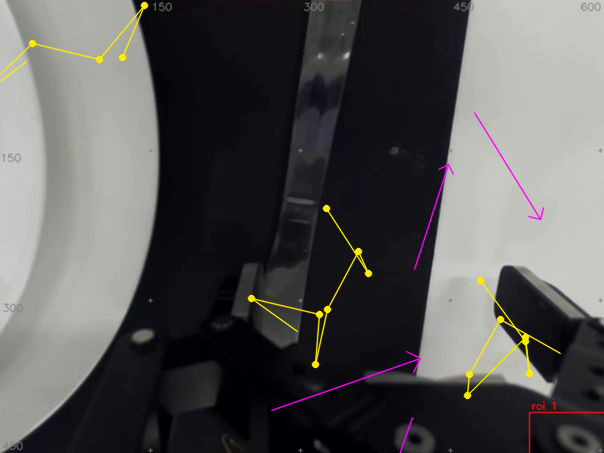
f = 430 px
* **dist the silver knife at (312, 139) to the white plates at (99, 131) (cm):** 7
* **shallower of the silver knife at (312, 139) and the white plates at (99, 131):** white plates
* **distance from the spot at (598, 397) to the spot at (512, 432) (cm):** 2
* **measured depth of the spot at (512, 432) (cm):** 8
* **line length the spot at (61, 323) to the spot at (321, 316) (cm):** 9
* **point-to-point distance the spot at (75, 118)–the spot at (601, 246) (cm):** 19
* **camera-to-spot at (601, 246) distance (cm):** 17
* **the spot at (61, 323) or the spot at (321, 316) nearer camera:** spot at (61, 323)
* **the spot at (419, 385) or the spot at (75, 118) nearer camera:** spot at (419, 385)
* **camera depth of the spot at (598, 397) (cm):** 8
